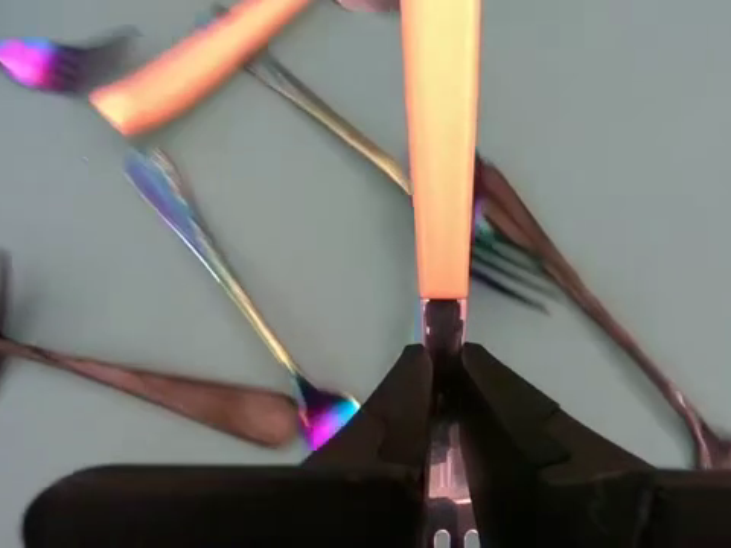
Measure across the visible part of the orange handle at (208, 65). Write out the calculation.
True size ≈ 2.3 cm
Edge pixels: (191, 36), (219, 83)
Apparent size = √((219 − 191)² + (83 − 36)²) = 55 px
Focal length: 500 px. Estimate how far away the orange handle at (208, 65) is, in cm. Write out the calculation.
Distance = focal length × true size ÷ apparent size = 500 × 2.3 ÷ 55 = 20.9 cm
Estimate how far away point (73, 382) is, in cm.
17.7
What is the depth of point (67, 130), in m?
0.21
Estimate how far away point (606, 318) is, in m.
0.20
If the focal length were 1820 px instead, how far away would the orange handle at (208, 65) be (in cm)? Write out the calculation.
Distance = focal length × true size ÷ apparent size = 1820 × 2.3 ÷ 55 = 76.1 cm
